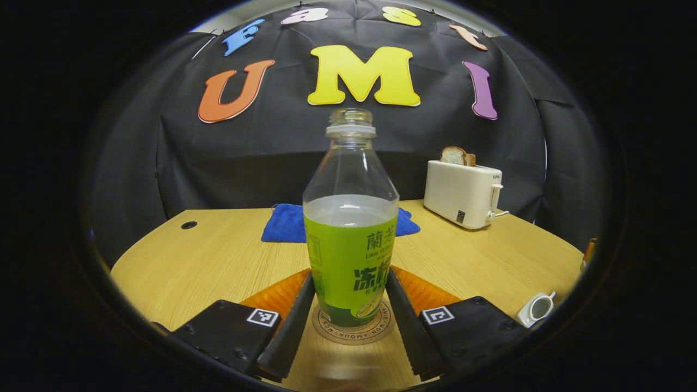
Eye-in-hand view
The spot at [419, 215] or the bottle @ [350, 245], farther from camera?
the spot at [419, 215]

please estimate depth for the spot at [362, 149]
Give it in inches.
~3.7 inches

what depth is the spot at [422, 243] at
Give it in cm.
~29.0 centimetres

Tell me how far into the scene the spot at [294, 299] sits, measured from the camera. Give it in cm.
~9.0 centimetres

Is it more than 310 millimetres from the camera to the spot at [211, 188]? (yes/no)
yes

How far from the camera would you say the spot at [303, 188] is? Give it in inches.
~18.5 inches

